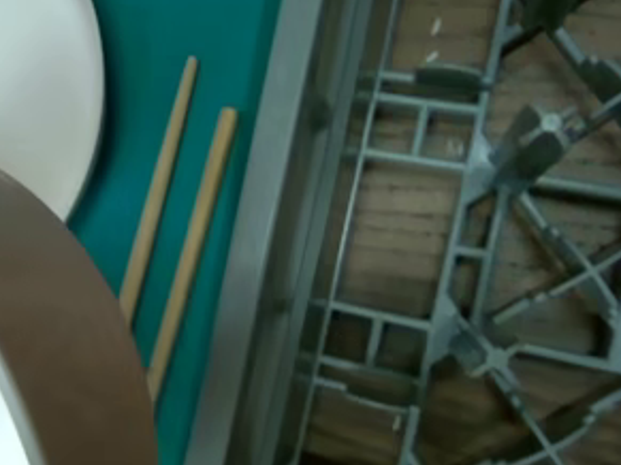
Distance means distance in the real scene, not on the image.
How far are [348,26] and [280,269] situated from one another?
0.069 metres

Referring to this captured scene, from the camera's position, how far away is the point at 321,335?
0.236 metres

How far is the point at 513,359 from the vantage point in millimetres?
236

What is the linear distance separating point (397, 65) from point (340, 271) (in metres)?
0.075

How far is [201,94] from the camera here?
26.5cm

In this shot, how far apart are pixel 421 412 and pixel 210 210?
0.336ft

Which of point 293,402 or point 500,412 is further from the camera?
point 500,412

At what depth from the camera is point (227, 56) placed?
265mm

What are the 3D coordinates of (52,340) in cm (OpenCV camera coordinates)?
(-3.2, 1.3, 8.1)

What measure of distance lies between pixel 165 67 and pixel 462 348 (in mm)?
150

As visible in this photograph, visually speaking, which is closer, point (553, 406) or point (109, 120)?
point (553, 406)

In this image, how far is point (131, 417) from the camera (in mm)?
99

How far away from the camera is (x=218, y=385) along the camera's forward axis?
0.513 ft

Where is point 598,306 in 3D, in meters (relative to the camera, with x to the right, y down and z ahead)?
(0.084, 0.022, 0.223)

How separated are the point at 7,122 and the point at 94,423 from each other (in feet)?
0.740

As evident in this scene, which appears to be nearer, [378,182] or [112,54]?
[378,182]

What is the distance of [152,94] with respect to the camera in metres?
0.268

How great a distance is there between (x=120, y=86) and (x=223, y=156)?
54mm

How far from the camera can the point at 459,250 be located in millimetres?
231

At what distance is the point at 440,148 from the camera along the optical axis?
0.798ft

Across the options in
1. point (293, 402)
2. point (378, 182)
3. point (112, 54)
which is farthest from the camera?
point (112, 54)

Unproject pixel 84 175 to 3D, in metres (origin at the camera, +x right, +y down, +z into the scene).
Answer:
(-0.084, -0.021, 0.250)

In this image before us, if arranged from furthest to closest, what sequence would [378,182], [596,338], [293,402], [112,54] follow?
[112,54] → [378,182] → [596,338] → [293,402]
